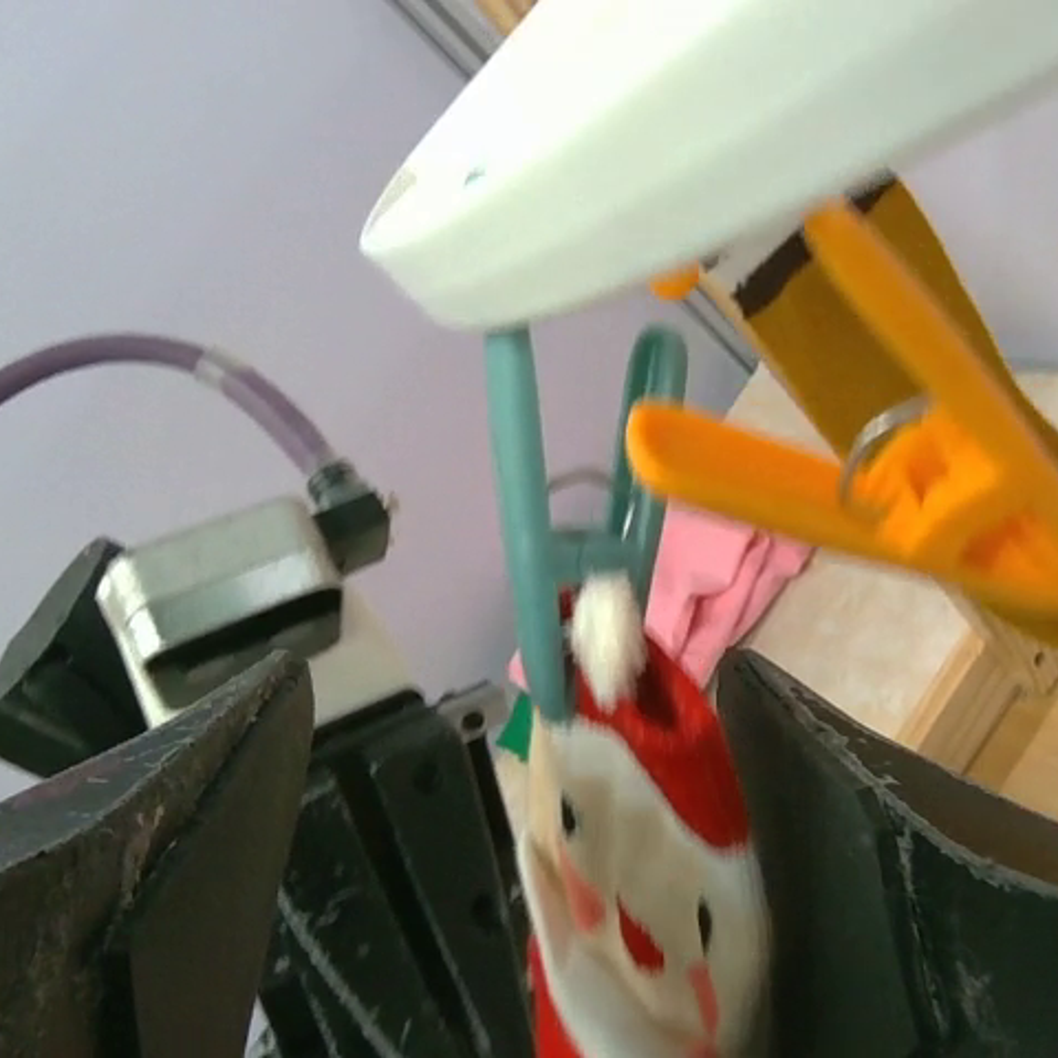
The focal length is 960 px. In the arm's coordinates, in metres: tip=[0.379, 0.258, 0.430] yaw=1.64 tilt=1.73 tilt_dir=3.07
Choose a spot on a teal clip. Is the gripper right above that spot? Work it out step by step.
Teal clip: at (549, 552)
Going straight down, the gripper lands: right of the image
Gap right in the image ≈ 0.020 m, ignoring height (the point only appears left of the landing spot because of the viewpoint)
Gap up in the image ≈ 0.000 m
Image right, in the arm's axes = (cos(yaw), sin(yaw)) = (cos(1.64), sin(1.64)) = (-0.069, 0.998)
Image up, in the arm's axes = (-sin(yaw), cos(yaw)) = (-0.998, -0.069)
Move = gap right × image right + gap up × image up = 0.020 × (-0.069, 0.998) + 0.000 × (-0.998, -0.069) = (-0.001, 0.020) m
Goal = tip + move = (0.379, 0.258) + (-0.001, 0.020) = (0.378, 0.278) m
Length of the move = √((-0.001)² + 0.020²) = 0.02002 m
Lined up (within 0.02 m)? 0.02002 ≥ 0.02, so no
